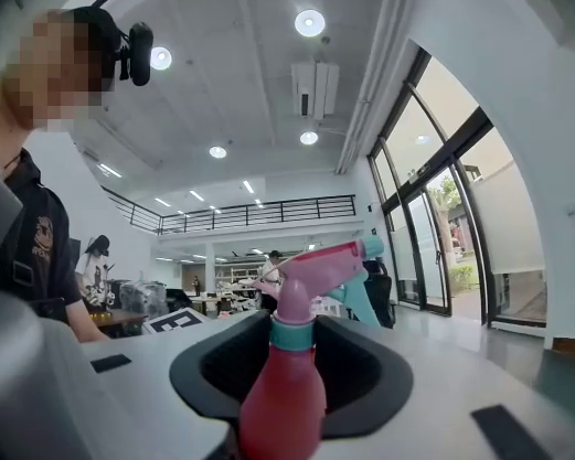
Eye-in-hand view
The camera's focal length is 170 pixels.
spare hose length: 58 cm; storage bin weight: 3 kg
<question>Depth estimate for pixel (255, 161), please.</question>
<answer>About 5.02 m.</answer>
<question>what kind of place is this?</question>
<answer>a big indoor workshop or lab</answer>
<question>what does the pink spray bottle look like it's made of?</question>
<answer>plastic</answer>
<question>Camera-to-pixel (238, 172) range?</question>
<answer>About 4.99 m.</answer>
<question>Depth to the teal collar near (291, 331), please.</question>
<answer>About 0.08 m.</answer>
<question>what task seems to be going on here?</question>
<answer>a gripper seems to be picking up or handling a pink spray bottle at a table.</answer>
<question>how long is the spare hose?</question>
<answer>58 cm</answer>
